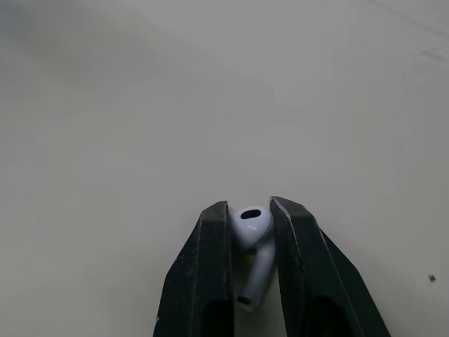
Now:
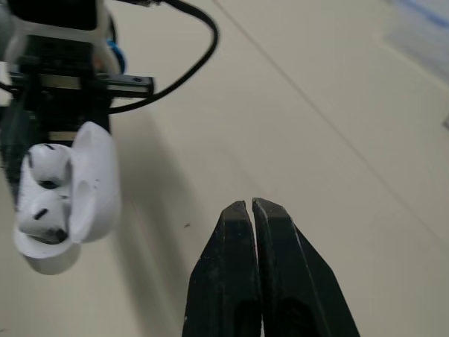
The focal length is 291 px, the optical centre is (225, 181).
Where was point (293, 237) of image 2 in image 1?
on the gripper
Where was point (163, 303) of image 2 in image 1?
out of view
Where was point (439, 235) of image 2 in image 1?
[437, 42]
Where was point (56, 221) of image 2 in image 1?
out of view
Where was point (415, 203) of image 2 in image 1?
[383, 11]
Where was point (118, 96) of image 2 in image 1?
out of view
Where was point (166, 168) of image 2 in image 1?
out of view
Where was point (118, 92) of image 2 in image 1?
out of view
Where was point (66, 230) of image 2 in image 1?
on the gripper
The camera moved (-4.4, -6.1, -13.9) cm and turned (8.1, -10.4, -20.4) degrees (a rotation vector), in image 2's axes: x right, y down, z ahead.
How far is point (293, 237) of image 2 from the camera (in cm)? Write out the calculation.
Same point in image 1: it moves with the camera, so can't triangulate
Depth by eye: about 7.1 cm
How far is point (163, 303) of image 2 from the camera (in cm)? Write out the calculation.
Same point in image 1: out of view, so can't triangulate
Depth by eye: about 22.7 cm
